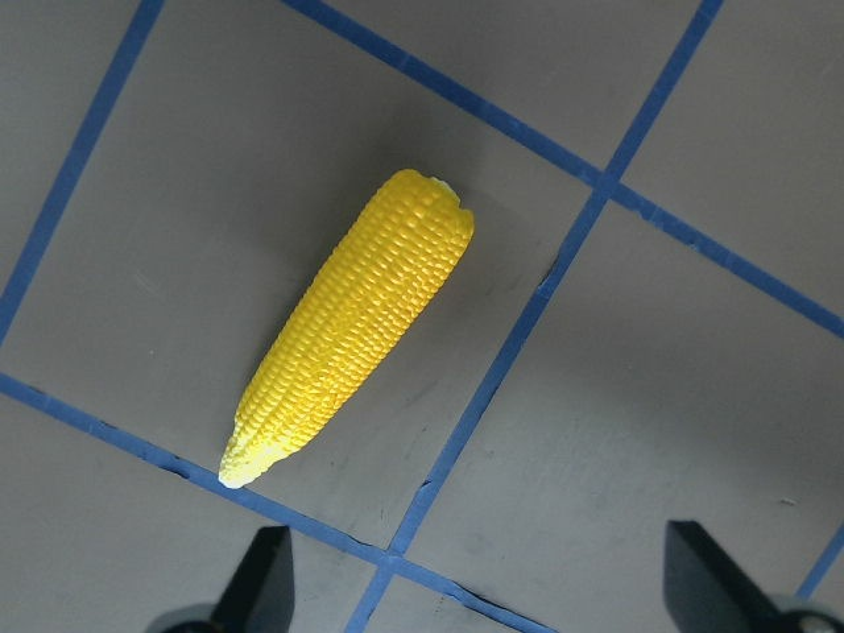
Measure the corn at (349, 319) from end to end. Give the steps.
Physical size ≈ 18.0 cm
Opposite edges: (230, 486), (446, 186)
Size in the image = √((446 − 230)² + (486 − 186)²) = 370 px
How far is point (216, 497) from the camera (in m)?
0.330
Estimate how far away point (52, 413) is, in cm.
31.5
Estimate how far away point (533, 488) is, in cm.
34.3
